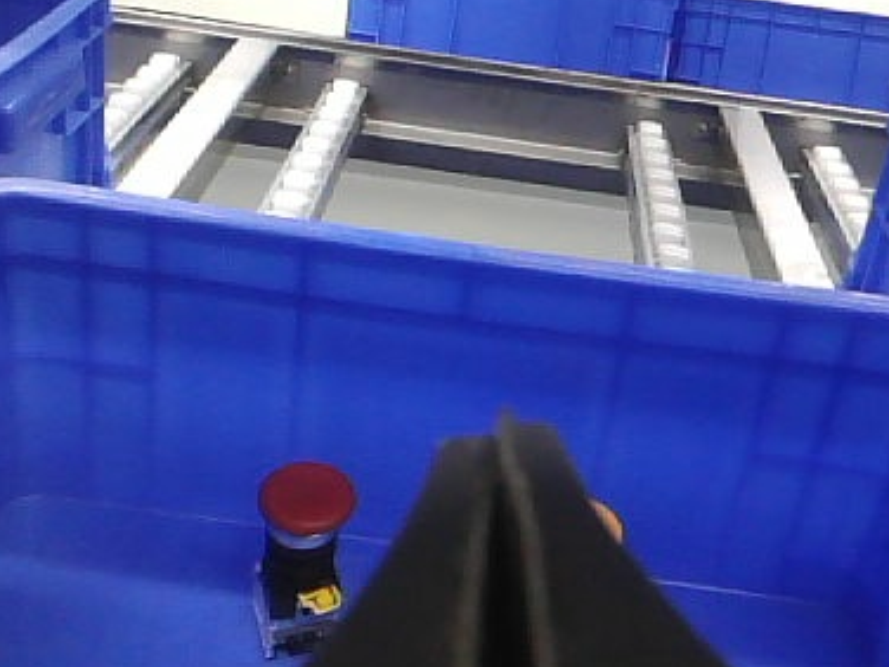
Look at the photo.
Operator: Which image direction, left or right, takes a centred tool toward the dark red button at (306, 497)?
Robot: left
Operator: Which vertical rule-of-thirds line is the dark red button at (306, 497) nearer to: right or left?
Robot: left
